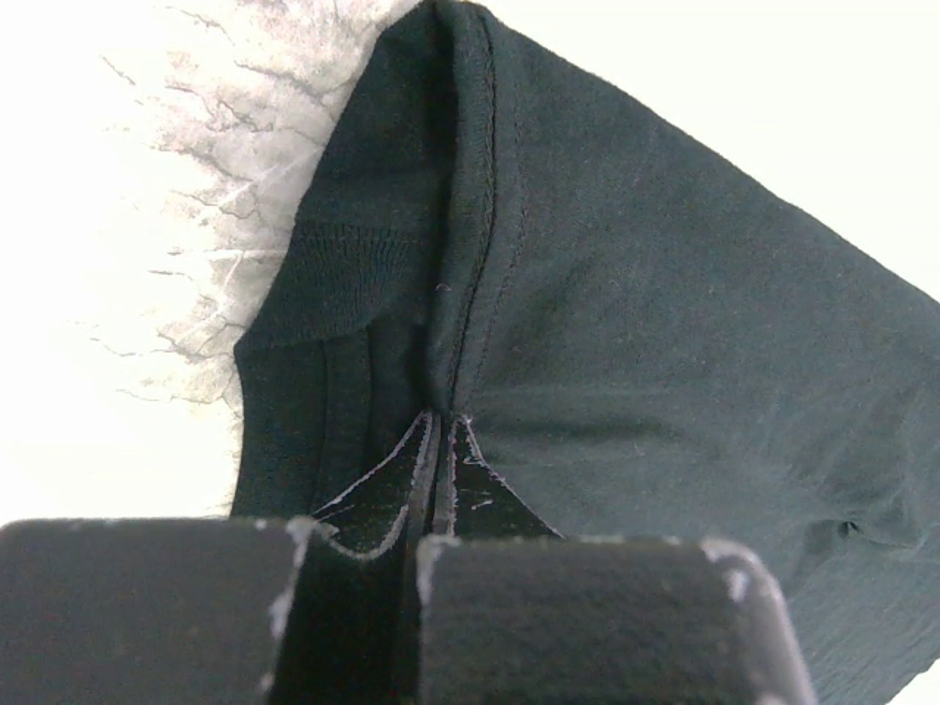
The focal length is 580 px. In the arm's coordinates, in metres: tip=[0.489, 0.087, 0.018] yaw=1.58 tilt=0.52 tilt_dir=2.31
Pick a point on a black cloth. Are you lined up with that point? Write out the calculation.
Black cloth: at (523, 257)
Where the gripper would land: (441, 419)
Offset right in the image ≈ 0.019 m
Offset up in the image ≈ 0.043 m
Image right, in the arm's axes = (cos(yaw), sin(yaw)) = (cos(1.58), sin(1.58)) = (-0.009, 1.000)
Image up, in the arm's axes = (-sin(yaw), cos(yaw)) = (-1.000, -0.009)
Move = offset right × image right + offset up × image up = 0.019 × (-0.009, 1.000) + 0.043 × (-1.000, -0.009) = (-0.043, 0.019) m
Goal = tip + move = (0.489, 0.087) + (-0.043, 0.019) = (0.446, 0.106) m
Length of the move = √((-0.043)² + 0.019²) = 0.047 m
Lined up (within 0.02 m)? 0.047 ≥ 0.02, so no
